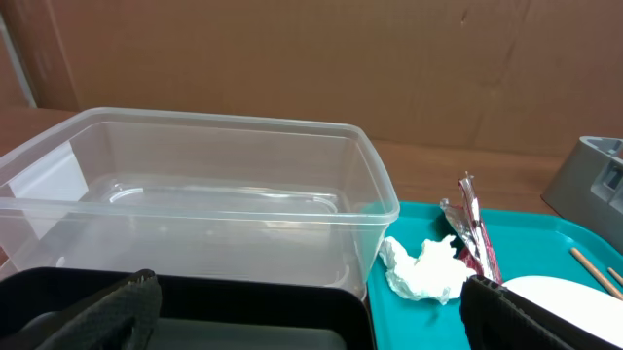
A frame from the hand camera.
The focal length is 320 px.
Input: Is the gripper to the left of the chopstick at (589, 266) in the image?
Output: Yes.
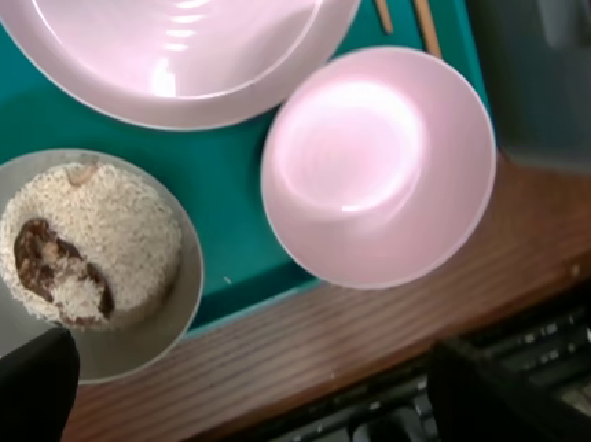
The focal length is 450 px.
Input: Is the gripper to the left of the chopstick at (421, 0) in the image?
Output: Yes.
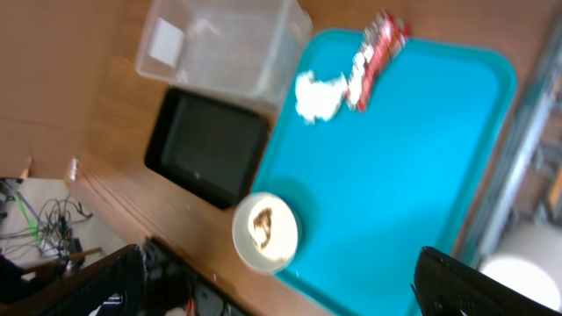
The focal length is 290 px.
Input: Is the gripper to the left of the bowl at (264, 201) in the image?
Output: No.
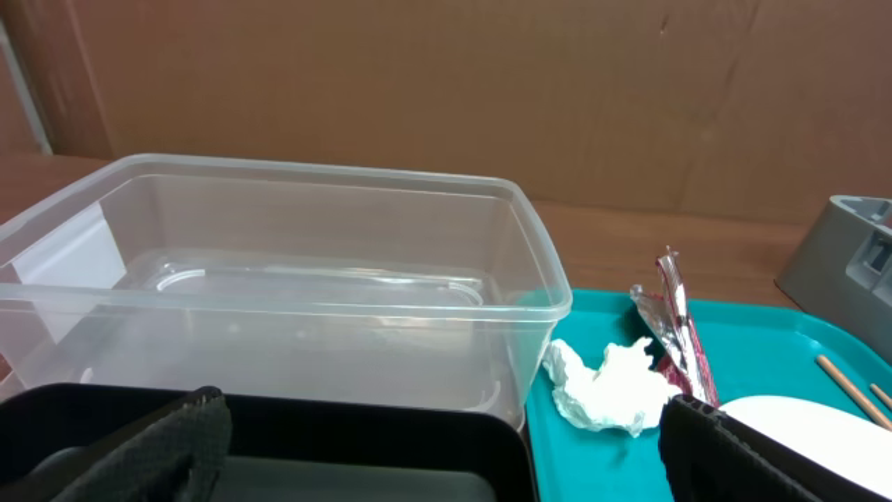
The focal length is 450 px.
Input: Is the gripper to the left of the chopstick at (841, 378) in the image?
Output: Yes.
